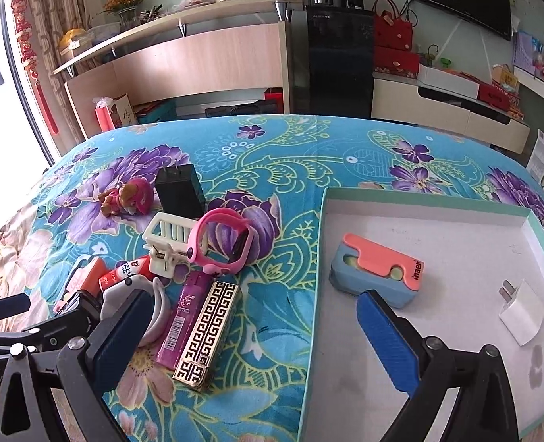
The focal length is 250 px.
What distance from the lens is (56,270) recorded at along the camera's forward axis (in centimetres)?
18.9

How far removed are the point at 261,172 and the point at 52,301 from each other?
28.1cm

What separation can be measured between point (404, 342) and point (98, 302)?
0.211 metres

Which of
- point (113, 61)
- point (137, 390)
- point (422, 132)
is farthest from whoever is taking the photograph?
point (113, 61)

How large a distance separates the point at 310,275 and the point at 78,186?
1.230ft

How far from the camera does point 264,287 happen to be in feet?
0.602

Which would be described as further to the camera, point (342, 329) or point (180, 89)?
point (180, 89)

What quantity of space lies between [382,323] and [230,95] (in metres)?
1.671

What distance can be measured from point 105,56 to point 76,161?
1505 mm

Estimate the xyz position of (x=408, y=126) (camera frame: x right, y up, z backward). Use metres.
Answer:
(0.242, 0.164, -0.355)

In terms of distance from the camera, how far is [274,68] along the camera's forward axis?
1.194 metres

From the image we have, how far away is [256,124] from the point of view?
1.219 feet

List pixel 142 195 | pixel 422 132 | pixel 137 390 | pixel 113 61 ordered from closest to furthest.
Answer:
pixel 137 390
pixel 142 195
pixel 422 132
pixel 113 61

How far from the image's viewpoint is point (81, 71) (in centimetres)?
98.6

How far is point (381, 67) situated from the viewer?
109.0cm

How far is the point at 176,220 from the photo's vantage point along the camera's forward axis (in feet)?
0.651

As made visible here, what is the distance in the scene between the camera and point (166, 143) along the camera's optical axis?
36.8 centimetres

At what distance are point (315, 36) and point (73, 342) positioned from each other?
1.273m

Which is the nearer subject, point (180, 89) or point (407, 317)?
point (407, 317)

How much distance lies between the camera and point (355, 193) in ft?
0.706

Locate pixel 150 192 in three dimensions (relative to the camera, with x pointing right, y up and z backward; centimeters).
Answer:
(-13.4, 3.2, -24.6)

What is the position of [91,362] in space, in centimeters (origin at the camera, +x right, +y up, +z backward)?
(-5.7, -4.6, -5.2)

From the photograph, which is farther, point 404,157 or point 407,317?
point 404,157
